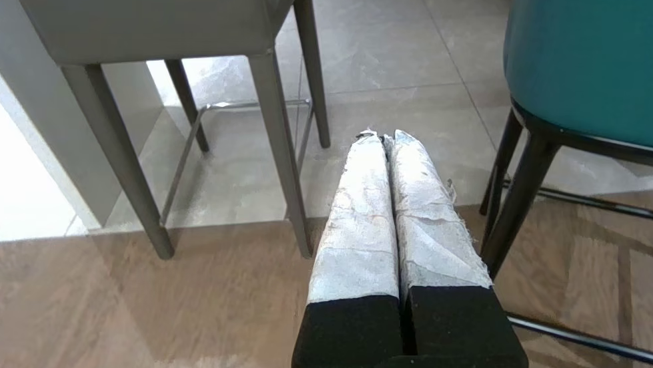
**Question:** how far away is point (12,177) from point (577,53)
I need it in centimeters.
**Answer:** 161 cm

**Question:** What's the camera depth reading for point (12,177) in centimeters?
**Answer:** 142 cm

**Question:** Report the depth value at point (584,235). I need it in centimeters.
**Answer:** 103 cm

**Question:** Point (132,221) is how far from the camera in centimeters?
**Answer:** 121 cm

**Question:** Depth ordering question: point (409,57) in front of point (37,275) relative to the camera?
**Answer:** no

**Question:** Point (577,53) or point (451,107): which one is farther away from the camera?
**Answer:** point (451,107)

